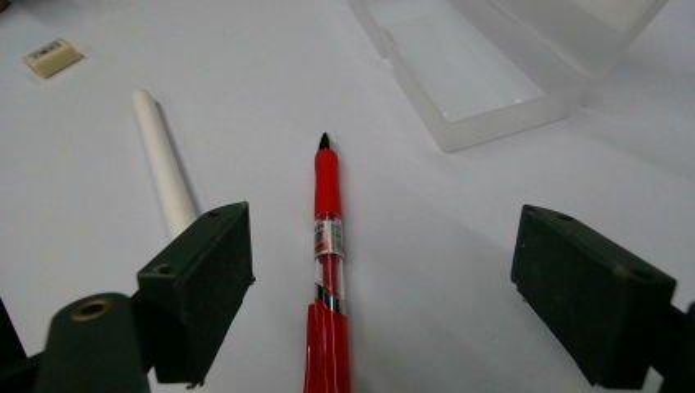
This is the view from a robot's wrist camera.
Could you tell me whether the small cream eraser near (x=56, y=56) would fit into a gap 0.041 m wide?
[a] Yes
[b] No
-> [a]
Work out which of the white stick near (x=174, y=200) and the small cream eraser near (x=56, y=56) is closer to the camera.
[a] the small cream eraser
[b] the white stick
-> [b]
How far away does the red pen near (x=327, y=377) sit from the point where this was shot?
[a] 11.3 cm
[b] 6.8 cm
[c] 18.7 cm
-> [a]
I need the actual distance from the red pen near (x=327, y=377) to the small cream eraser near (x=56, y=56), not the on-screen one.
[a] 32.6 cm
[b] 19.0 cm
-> [a]
